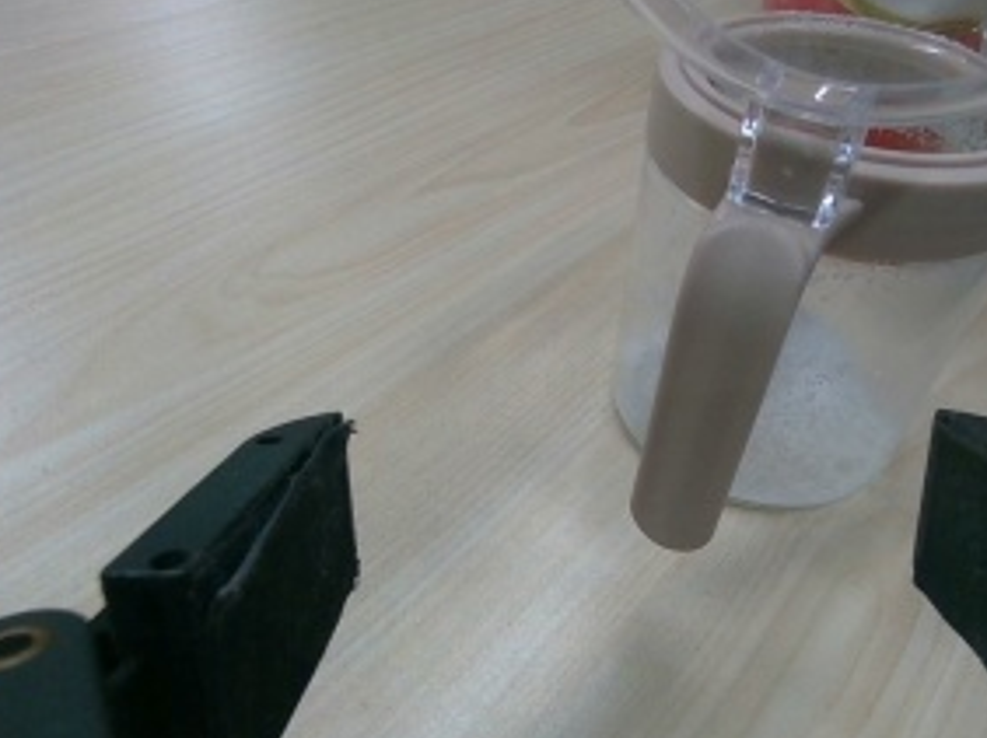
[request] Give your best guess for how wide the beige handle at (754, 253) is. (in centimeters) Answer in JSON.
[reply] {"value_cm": 1.6}
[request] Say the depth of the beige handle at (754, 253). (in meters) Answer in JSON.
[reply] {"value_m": 0.114}
